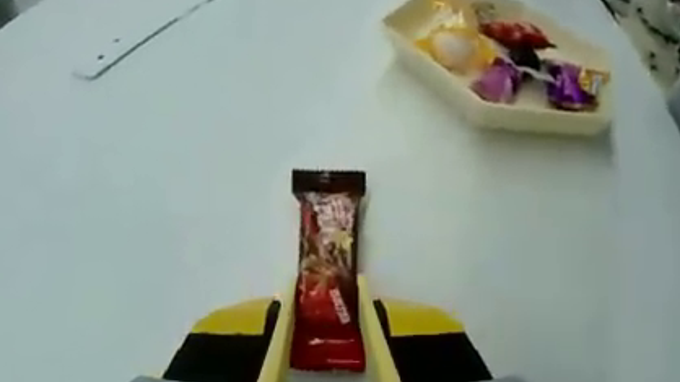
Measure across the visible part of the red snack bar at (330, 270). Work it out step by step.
Physical size: about 2.6 cm
Edge pixels: (298, 270), (356, 271)
Apparent size = sqrt((356 - 298)^2 + (271 - 270)^2) = 58 px
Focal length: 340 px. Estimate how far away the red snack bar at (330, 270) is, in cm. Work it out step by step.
Depth = focal length * physical size / apparent size = 340 * 2.6 / 58 = 15.2 cm
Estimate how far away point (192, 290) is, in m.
0.145
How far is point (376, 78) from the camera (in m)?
0.255
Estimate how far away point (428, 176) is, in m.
0.189
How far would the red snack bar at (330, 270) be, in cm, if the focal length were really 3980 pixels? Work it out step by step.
Depth = focal length * physical size / apparent size = 3980 * 2.6 / 58 = 178.4 cm
